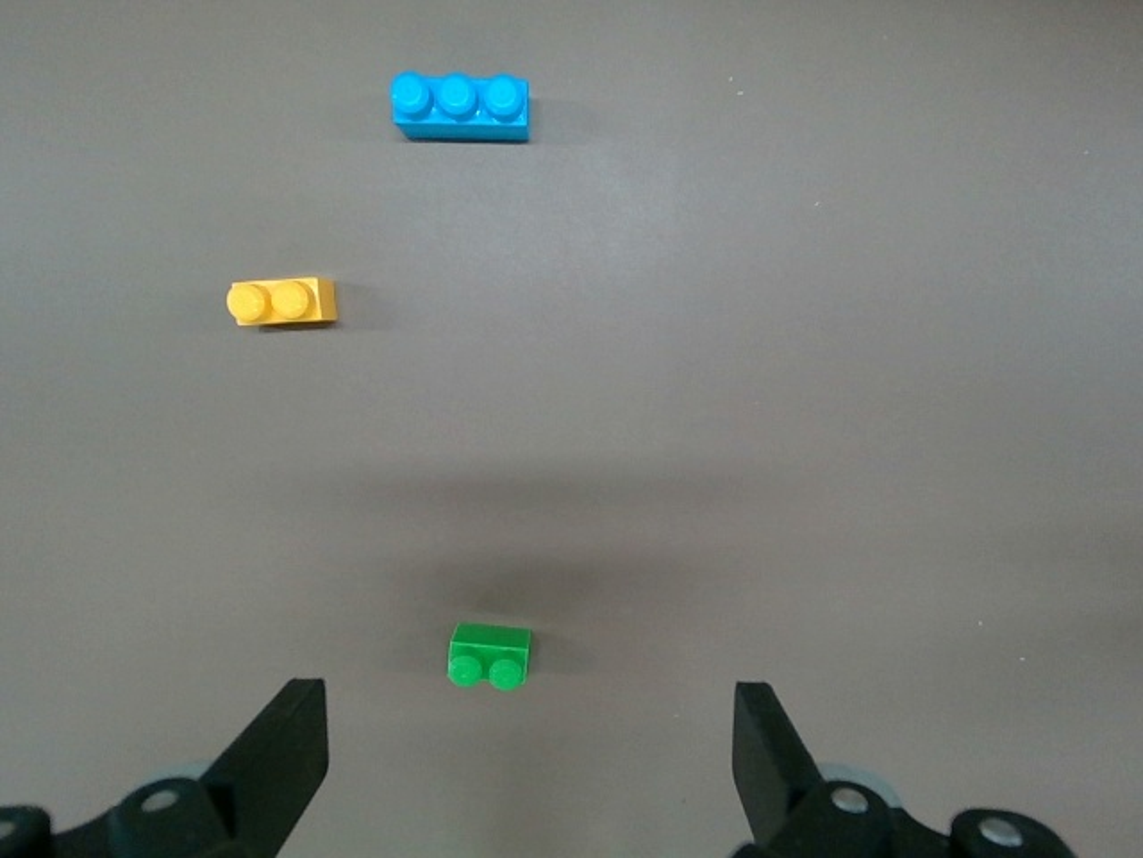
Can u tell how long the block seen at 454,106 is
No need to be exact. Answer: 4 in
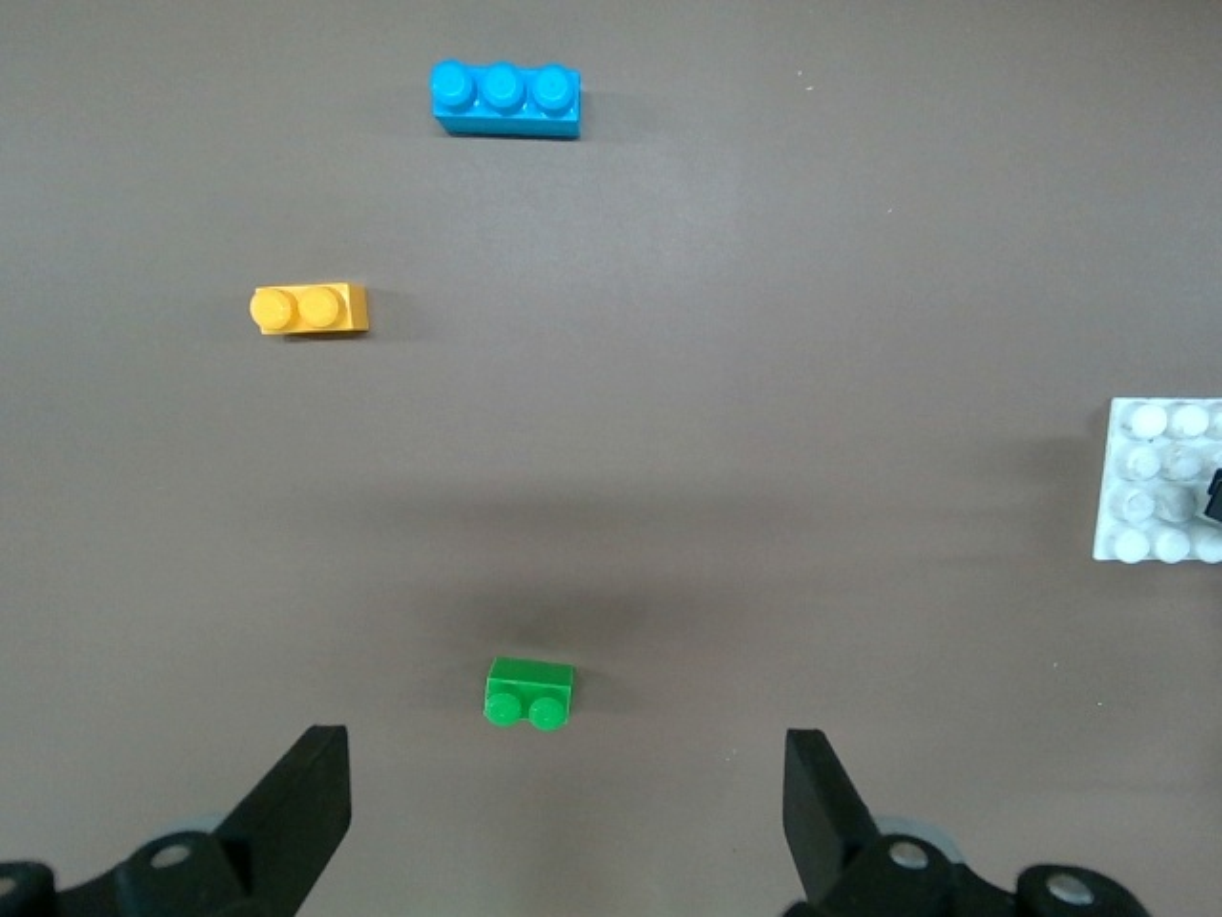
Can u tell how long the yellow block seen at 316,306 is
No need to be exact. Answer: 3 in
